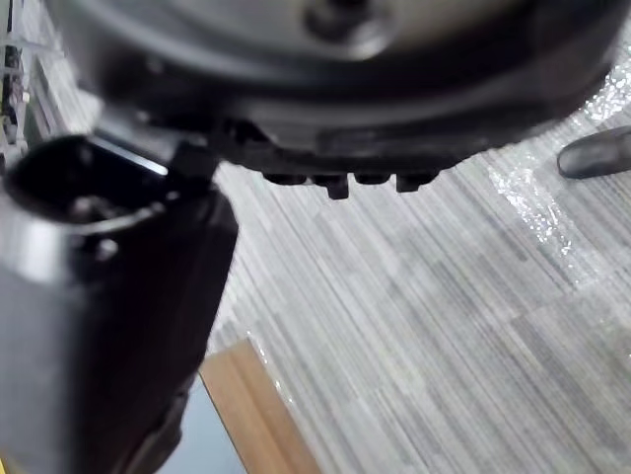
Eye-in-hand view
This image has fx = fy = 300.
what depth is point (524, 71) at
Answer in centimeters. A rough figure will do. Estimated at 5 centimeters.
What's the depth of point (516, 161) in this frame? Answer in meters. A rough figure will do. Its depth is about 0.56 meters.
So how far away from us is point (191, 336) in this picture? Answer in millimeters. Looks like 79 millimeters.
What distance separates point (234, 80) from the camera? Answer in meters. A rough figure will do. That's 0.05 meters.
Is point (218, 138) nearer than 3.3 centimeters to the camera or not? no
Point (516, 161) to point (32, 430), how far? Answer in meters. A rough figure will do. Around 0.68 meters.
